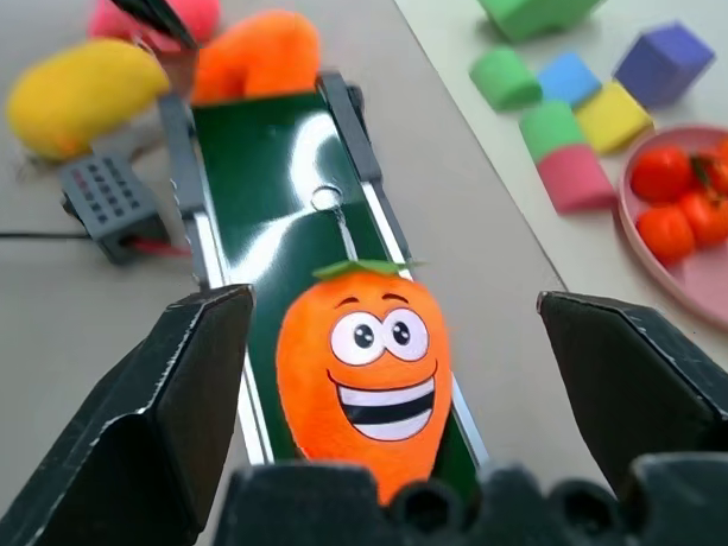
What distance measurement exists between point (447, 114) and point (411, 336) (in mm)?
266

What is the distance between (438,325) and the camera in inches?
8.35

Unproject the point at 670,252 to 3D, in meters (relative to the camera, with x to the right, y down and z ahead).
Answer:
(0.215, -0.015, 0.325)

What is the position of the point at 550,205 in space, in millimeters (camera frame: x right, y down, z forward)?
(145, -52, 363)

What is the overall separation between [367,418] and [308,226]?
0.364 feet

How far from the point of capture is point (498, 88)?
15.83 inches

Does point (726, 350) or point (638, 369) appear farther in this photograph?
point (726, 350)

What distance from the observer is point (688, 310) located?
0.32 meters

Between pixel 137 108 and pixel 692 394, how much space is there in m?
0.36

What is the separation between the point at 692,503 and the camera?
0.146 ft

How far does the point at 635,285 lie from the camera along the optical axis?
332 mm

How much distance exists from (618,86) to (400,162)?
0.20 metres

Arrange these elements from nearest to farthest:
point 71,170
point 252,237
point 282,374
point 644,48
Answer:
point 282,374 → point 252,237 → point 71,170 → point 644,48

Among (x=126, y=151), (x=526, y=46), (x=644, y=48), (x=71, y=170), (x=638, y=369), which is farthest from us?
(x=526, y=46)

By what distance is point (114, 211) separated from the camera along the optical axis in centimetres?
27.9

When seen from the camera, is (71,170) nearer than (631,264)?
Yes

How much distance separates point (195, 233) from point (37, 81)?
17.4 centimetres

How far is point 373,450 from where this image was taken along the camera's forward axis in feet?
0.59

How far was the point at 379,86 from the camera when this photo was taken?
0.41 metres

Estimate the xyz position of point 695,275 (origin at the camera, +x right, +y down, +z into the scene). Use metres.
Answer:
(0.237, 0.002, 0.332)

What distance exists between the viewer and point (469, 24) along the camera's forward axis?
47.6 cm

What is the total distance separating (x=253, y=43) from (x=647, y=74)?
345 millimetres

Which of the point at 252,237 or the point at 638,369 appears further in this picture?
the point at 252,237
